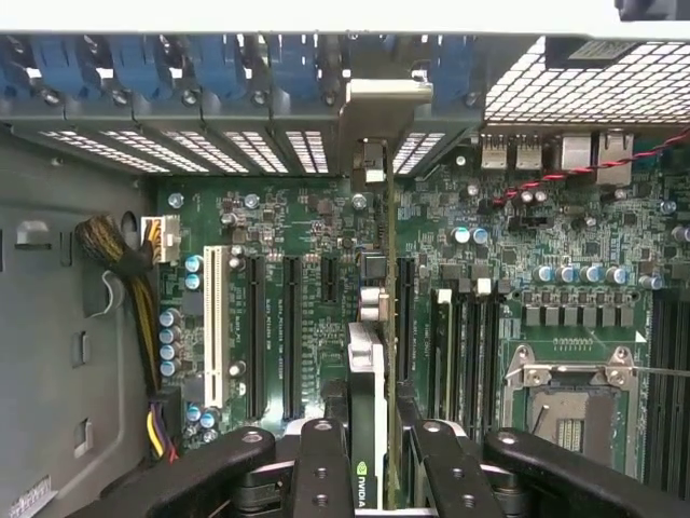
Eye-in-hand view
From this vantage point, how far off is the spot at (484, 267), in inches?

9.0 in, roughly.

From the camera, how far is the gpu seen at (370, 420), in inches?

Maybe 5.1 in.

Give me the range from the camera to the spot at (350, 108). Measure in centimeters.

The depth is 11.7 cm.

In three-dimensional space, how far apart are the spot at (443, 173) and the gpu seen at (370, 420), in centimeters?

Around 14.8 cm, point to point.

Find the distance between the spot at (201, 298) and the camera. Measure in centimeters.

Depth: 22.9 cm.

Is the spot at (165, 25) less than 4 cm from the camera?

nope

